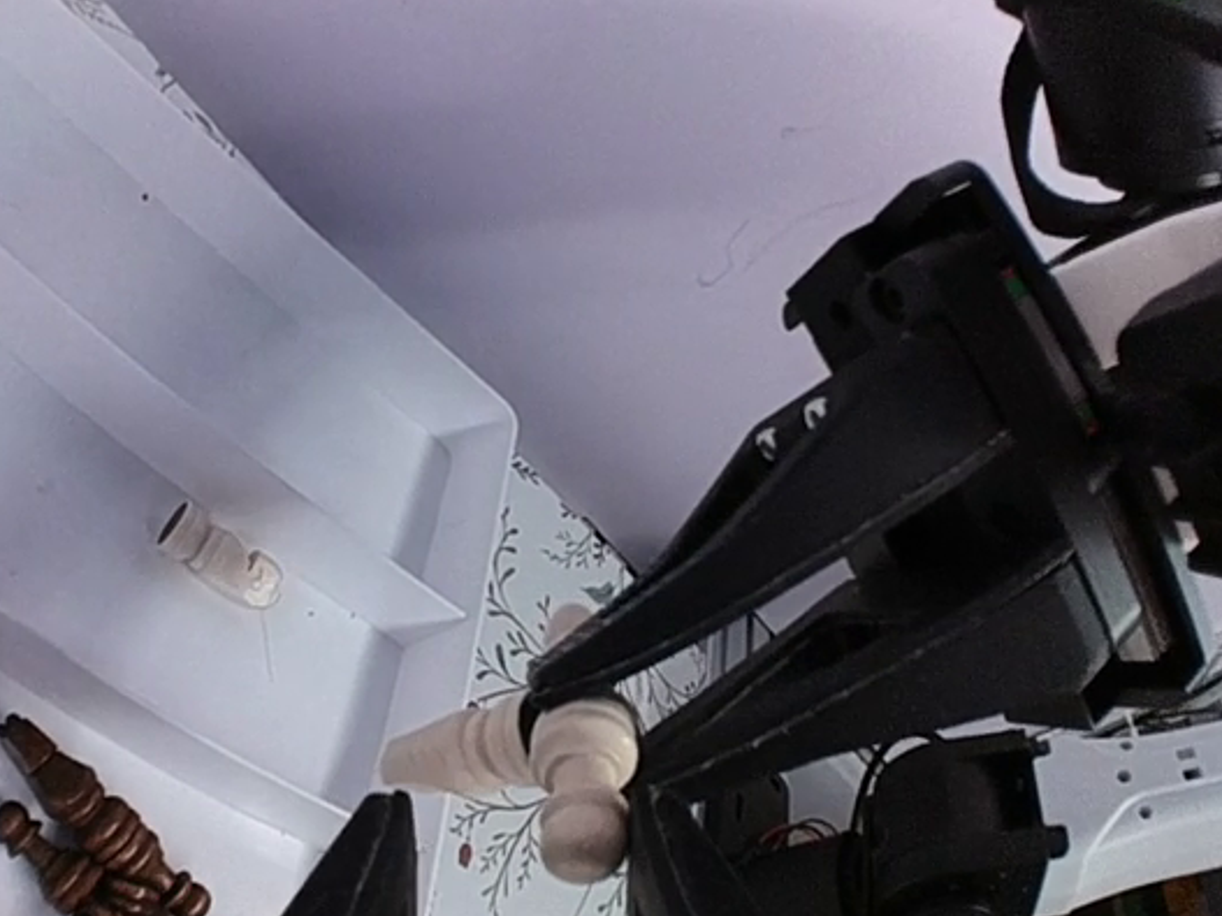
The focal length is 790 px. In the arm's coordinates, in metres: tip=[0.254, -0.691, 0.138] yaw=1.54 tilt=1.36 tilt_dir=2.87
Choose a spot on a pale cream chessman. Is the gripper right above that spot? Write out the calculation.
Pale cream chessman: at (580, 759)
Where the gripper would land: (522, 824)
Offset right in the image: about 0.006 m
Offset up in the image: about 0.009 m
Image right, in the arm's axes = (cos(yaw), sin(yaw)) = (cos(1.54), sin(1.54)) = (0.031, 1.000)
Image up, in the arm's axes = (-sin(yaw), cos(yaw)) = (-1.000, 0.031)
Move = offset right * image right + offset up * image up = 0.006 * (0.031, 1.000) + 0.009 * (-1.000, 0.031) = (-0.009, 0.006) m
Goal = tip + move = (0.254, -0.691) + (-0.009, 0.006) = (0.245, -0.685) m
Length of the move = sqrt((-0.009)^2 + 0.006^2) = 0.011 m
Lined up (within 0.02 m)? 0.011 < 0.02, so yes
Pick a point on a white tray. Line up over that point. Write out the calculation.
White tray: at (66, 321)
Where the gripper would land: (522, 824)
Offset right in the image: about -0.079 m
Offset up in the image: about 0.125 m
Image right, in the arm's axes = (cos(yaw), sin(yaw)) = (cos(1.54), sin(1.54)) = (0.031, 1.000)
Image up, in the arm's axes = (-sin(yaw), cos(yaw)) = (-1.000, 0.031)
Move = offset right * image right + offset up * image up = -0.079 * (0.031, 1.000) + 0.125 * (-1.000, 0.031) = (-0.127, -0.075) m
Goal = tip + move = (0.254, -0.691) + (-0.127, -0.075) = (0.127, -0.766) m
Length of the move = sqrt((-0.127)^2 + (-0.075)^2) = 0.147 m
Already lined up (within 0.02 m)? 0.147 >= 0.02, so no
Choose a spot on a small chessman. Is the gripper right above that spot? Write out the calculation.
Small chessman: at (137, 910)
Where the gripper would land: (522, 824)
Offset right in the image: about -0.007 m
Offset up in the image: about -0.006 m
Image right, in the arm's axes = (cos(yaw), sin(yaw)) = (cos(1.54), sin(1.54)) = (0.031, 1.000)
Image up, in the arm's axes = (-sin(yaw), cos(yaw)) = (-1.000, 0.031)
Move = offset right * image right + offset up * image up = -0.007 * (0.031, 1.000) + (-0.006) * (-1.000, 0.031) = (0.006, -0.007) m
Goal = tip + move = (0.254, -0.691) + (0.006, -0.007) = (0.260, -0.698) m
Length of the move = sqrt(0.006^2 + (-0.007)^2) = 0.009 m
Lined up (within 0.02 m)? 0.009 < 0.02, so yes
